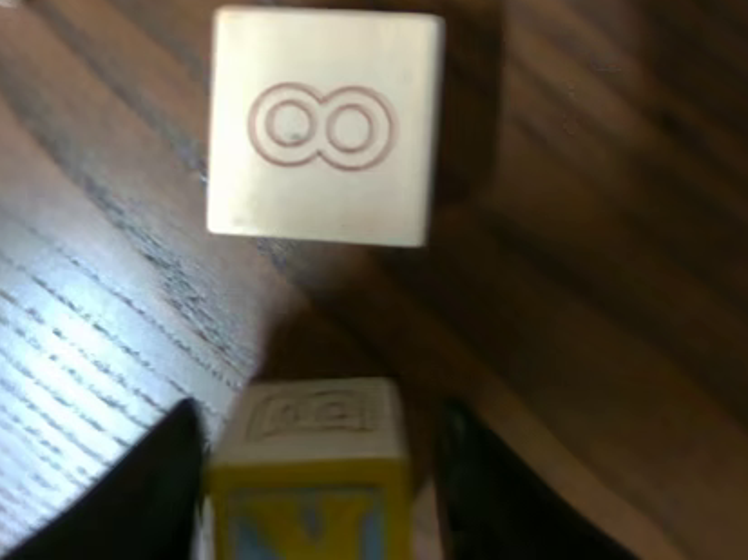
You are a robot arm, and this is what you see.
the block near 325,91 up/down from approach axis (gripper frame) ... up 6 cm
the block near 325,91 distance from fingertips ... 6 cm
